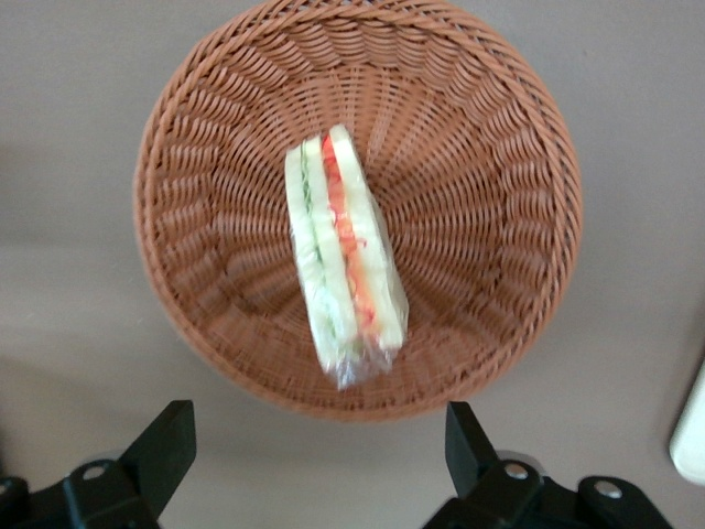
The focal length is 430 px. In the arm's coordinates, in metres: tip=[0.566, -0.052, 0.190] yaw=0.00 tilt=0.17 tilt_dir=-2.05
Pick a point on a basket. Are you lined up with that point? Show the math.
Basket: at (464, 143)
Going straight down, the gripper lands at: (343, 323)
Error right in the picture ~ 0.076 m
Error up in the picture ~ 0.090 m
Picture right, in the arm's axes = (cos(yaw), sin(yaw)) = (cos(0.00), sin(0.00)) = (1.000, 0.000)
Picture up, in the arm's axes = (-sin(yaw), cos(yaw)) = (0.000, 1.000)
Move = error right * picture right + error up * picture up = 0.076 * (1.000, 0.000) + 0.090 * (0.000, 1.000) = (0.076, 0.090) m
Target = tip + move = (0.566, -0.052) + (0.076, 0.090) = (0.642, 0.038) m
Distance to move = sqrt(0.076**2 + 0.090**2) = 0.118 m
Lined up (within 0.02 m)? 0.118 >= 0.02, so no
